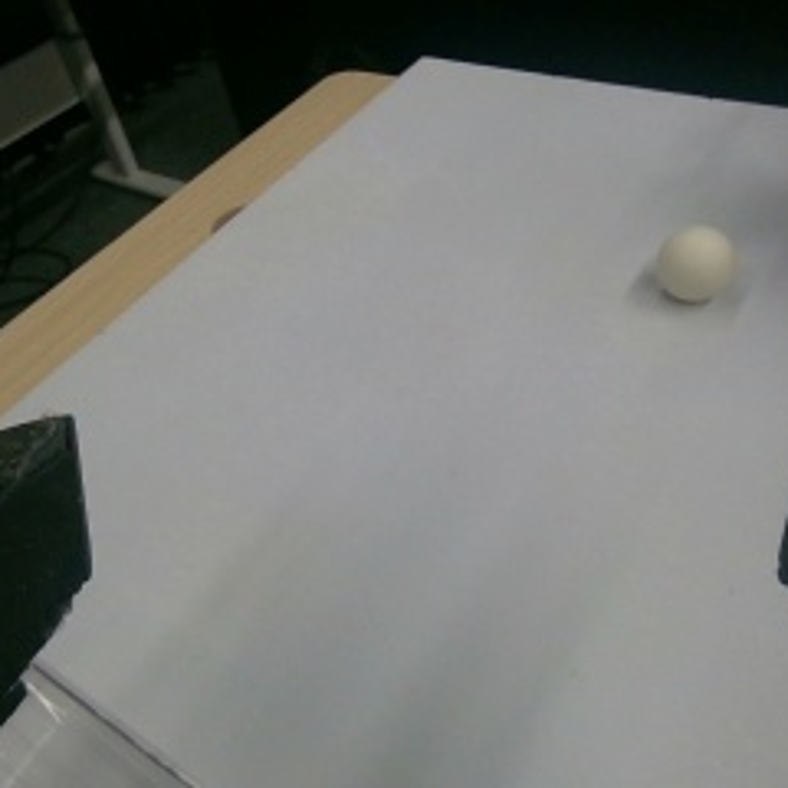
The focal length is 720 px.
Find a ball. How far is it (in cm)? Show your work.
Pixel: (697, 261)
Edges: (692, 228), (692, 303)
Size in the image = 303 - 228 = 75 px
Physical size ~ 4.0 cm
Depth = focal length * physical size / size in the image = 720 * 4.0 / 75 = 38.4 cm
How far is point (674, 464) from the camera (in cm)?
32.9
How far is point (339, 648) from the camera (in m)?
0.293
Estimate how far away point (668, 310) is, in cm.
39.6
